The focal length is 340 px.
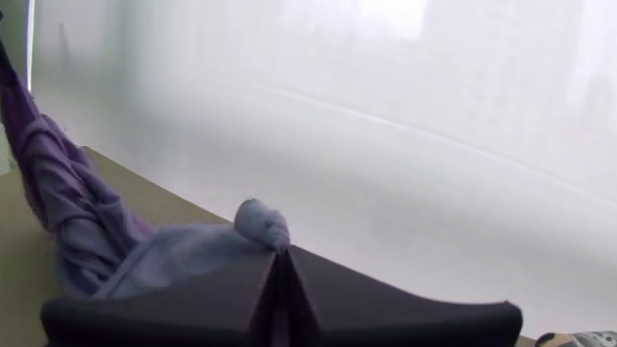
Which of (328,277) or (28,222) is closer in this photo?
(328,277)

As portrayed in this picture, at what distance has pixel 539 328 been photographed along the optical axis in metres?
0.42

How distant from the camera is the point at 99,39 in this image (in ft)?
1.90

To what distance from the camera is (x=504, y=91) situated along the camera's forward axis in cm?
36.3

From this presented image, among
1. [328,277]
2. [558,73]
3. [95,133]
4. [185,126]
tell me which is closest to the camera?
[328,277]

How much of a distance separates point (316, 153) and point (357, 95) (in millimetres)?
104

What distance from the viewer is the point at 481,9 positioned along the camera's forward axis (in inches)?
13.39

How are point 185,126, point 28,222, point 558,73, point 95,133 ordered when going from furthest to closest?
point 95,133
point 185,126
point 28,222
point 558,73

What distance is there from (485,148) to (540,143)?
81 millimetres

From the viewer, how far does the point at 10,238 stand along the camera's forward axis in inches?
13.11

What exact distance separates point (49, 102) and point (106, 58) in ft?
1.09

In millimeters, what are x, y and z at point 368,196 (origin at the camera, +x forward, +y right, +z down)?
(476, 86, 33)

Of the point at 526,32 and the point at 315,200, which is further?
the point at 315,200

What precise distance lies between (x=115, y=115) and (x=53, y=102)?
1.008 ft

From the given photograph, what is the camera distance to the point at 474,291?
45.3 centimetres

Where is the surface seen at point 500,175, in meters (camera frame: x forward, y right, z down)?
(0.397, 0.257, 0.004)

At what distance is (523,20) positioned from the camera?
0.32 meters

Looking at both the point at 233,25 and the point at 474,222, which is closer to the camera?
the point at 474,222

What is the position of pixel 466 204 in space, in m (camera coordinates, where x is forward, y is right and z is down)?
(0.427, 0.217, 0.043)

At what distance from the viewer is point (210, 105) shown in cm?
52.6

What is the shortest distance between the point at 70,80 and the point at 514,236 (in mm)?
966

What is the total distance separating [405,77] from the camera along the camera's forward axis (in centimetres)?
40.7

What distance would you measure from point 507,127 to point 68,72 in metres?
0.91
